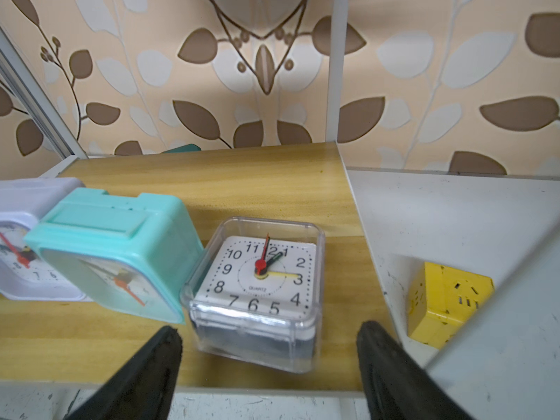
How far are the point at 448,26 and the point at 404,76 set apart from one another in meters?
0.074

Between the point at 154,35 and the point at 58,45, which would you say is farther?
the point at 58,45

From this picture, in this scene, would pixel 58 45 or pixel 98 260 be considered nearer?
pixel 98 260

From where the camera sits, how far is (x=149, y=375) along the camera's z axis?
0.261 feet

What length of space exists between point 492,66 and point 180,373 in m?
0.523

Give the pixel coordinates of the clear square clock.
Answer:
(257, 287)

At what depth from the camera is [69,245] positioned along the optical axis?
0.087m

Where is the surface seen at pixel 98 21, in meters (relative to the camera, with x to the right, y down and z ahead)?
(-0.344, -0.332, 0.416)

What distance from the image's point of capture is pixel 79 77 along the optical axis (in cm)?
49.5

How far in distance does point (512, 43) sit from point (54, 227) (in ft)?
1.772

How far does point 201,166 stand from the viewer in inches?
8.94

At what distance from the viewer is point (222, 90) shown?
18.07 inches

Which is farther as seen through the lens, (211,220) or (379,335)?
(211,220)

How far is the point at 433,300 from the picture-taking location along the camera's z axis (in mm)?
232

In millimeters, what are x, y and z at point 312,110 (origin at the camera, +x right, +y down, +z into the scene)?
(61, -180, 455)

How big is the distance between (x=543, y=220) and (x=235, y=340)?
19.15 inches

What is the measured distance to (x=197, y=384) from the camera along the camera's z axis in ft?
0.343

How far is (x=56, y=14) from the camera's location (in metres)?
0.420
